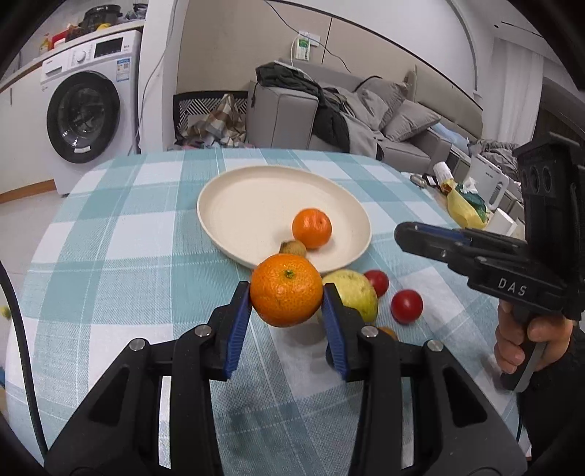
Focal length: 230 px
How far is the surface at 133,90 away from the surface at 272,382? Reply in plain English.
The surface at 272,382 lies at a distance from the surface at 133,90 of about 1302 mm.

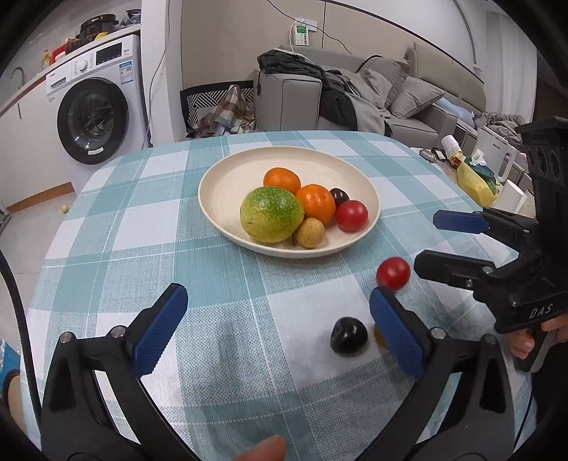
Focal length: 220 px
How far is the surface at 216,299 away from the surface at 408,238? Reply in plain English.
The surface at 408,238 lies at a distance from the surface at 216,299 of about 244 mm.

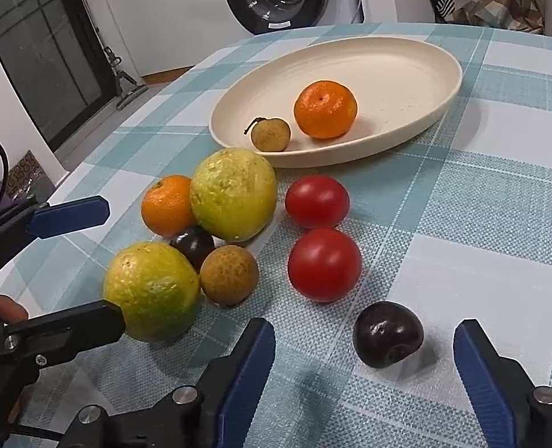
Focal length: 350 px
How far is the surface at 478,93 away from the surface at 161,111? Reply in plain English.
The surface at 161,111 lies at a distance from the surface at 478,93 of about 356 mm.

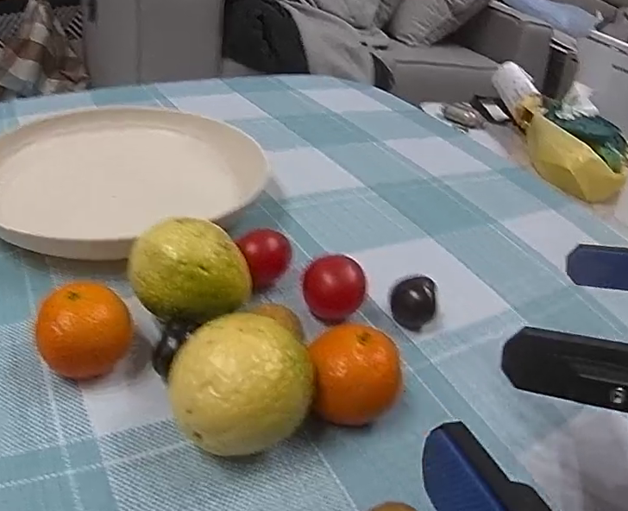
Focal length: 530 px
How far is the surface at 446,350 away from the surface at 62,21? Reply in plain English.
The surface at 62,21 lies at a distance from the surface at 446,350 of about 2021 mm.

